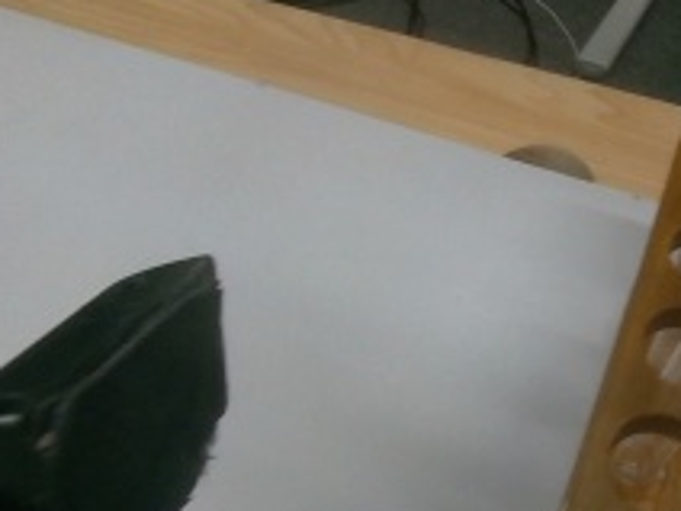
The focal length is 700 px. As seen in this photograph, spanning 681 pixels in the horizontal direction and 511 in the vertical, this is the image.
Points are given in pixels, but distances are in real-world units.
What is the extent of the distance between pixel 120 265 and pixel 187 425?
0.24 m

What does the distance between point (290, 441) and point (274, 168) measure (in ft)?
0.45

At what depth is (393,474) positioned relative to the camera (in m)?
0.23

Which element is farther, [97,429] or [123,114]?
[123,114]

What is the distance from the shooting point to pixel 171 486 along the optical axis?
7.7cm

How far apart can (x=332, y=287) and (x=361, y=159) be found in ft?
0.24

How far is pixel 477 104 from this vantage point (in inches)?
14.78

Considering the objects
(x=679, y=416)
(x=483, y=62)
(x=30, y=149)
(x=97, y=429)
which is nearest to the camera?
(x=97, y=429)

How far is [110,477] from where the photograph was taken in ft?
0.22

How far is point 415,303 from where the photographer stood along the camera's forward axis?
269 millimetres

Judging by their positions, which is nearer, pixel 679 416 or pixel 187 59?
pixel 679 416

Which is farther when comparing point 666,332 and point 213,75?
point 213,75

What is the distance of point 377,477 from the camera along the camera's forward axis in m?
0.23

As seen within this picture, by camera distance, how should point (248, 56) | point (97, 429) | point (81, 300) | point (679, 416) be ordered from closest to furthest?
point (97, 429)
point (679, 416)
point (81, 300)
point (248, 56)

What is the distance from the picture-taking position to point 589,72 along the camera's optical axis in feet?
4.40

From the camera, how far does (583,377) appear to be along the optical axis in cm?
23.7

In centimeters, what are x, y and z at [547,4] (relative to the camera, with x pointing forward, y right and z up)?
(153.4, 47.2, 57.4)

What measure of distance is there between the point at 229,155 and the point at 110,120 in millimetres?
71

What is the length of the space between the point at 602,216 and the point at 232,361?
16.0 cm

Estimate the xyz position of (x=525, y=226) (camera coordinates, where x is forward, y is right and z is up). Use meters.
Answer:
(0.287, 0.078, 0.012)

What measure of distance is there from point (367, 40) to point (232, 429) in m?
0.27

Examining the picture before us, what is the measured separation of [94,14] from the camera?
480 mm

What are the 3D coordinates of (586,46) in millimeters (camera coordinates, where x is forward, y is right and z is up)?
(1368, 503, 431)
